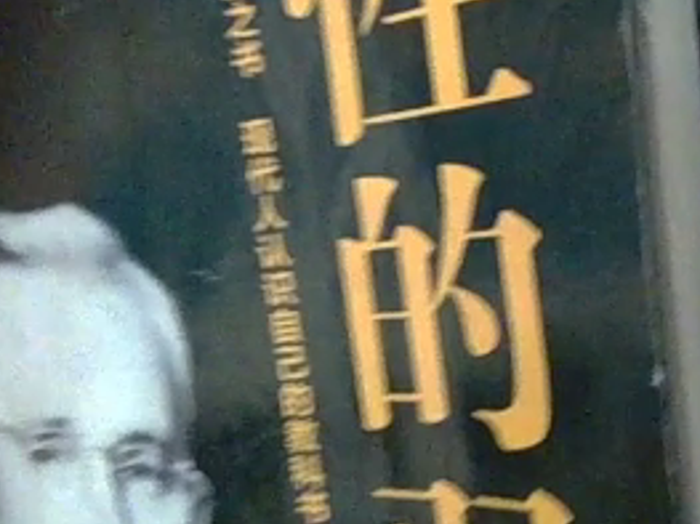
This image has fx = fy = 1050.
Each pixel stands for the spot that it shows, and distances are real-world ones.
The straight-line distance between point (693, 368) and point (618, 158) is 0.024 metres.
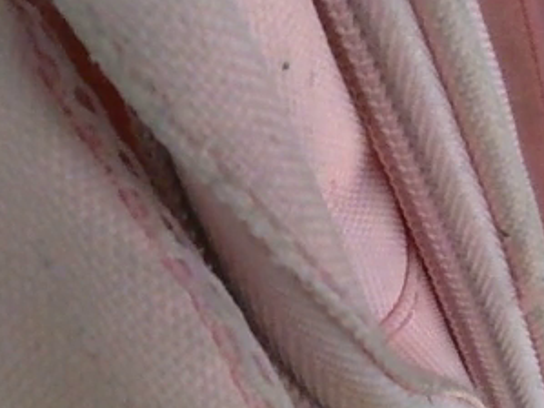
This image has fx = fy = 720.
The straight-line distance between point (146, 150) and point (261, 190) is 0.012 metres.
